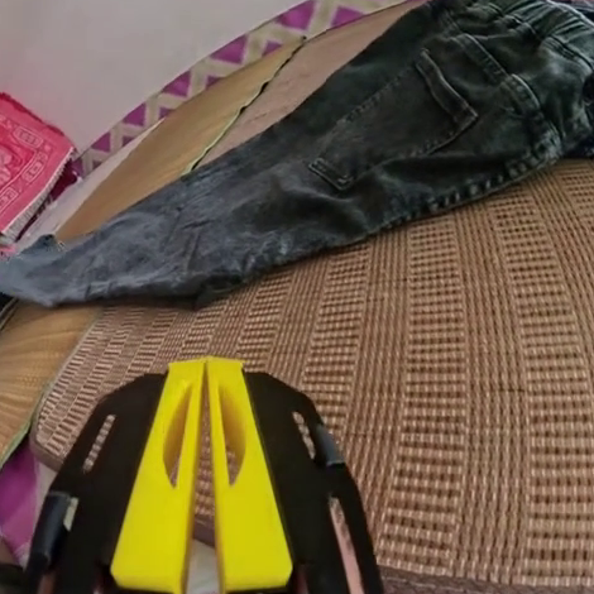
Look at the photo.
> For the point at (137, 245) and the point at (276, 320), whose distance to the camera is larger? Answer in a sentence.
The point at (137, 245) sits farther back.
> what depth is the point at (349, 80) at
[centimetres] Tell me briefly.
About 68.2 centimetres.
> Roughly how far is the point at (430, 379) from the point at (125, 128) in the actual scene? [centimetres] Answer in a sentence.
I'd say 364.1 centimetres.
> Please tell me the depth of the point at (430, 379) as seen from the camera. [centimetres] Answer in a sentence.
It's 29.4 centimetres away.
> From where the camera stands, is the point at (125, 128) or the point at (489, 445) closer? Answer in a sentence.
The point at (489, 445) is nearer the lens.
